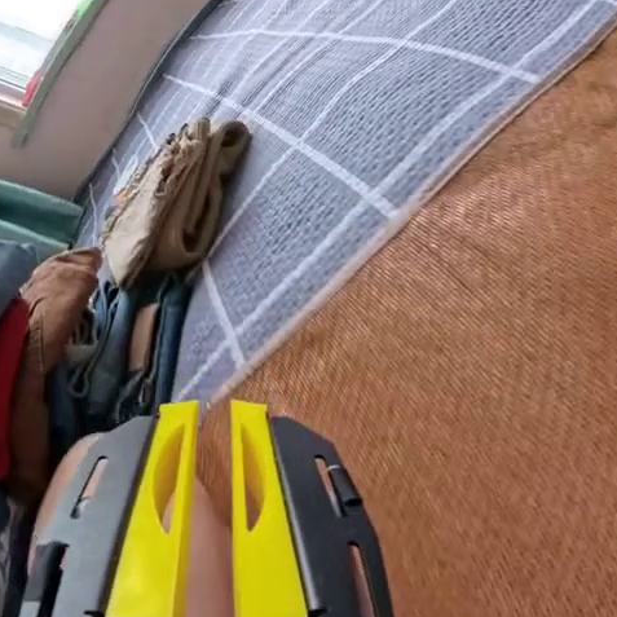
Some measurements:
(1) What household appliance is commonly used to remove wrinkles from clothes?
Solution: An iron
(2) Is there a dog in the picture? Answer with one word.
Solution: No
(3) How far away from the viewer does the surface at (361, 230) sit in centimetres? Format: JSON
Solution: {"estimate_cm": 41.4}
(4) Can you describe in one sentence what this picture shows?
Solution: A yellow and black gripper is held over a brown woven surface beside a grey fabric with white lines, with folded clothes or cloths stacked on the left and part of a window in the top left corner.
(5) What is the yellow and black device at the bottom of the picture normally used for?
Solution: Gripping and picking up objects
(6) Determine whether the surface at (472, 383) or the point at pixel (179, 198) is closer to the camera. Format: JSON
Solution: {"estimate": "surface at (472, 383)"}
